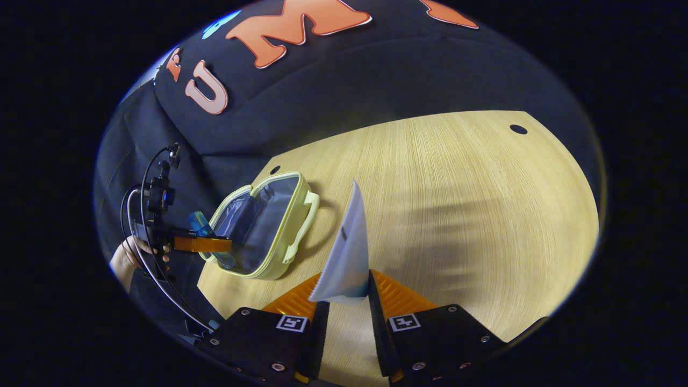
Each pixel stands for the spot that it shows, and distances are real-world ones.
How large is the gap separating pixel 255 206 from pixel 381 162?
36.8cm

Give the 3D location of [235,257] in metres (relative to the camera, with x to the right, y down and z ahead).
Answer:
(-0.279, 0.171, 0.353)

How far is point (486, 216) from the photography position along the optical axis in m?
0.197

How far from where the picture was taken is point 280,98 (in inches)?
17.37

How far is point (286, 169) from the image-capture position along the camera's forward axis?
612mm

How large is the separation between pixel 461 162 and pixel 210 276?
0.813m

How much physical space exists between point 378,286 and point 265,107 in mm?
639

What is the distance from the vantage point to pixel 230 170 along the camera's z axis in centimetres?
75.5

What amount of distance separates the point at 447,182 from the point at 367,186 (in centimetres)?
16.3

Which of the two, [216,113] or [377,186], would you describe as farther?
[216,113]

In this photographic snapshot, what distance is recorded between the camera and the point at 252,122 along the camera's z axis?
1.756 ft

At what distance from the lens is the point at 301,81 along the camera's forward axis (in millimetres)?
379

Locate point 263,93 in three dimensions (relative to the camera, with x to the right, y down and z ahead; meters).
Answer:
(-0.265, -0.387, 0.416)

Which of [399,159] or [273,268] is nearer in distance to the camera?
[273,268]

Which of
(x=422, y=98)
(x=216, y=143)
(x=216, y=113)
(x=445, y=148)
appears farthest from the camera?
(x=216, y=143)

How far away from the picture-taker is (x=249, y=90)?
15.56 inches

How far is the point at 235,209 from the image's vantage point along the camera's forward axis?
1.743 feet
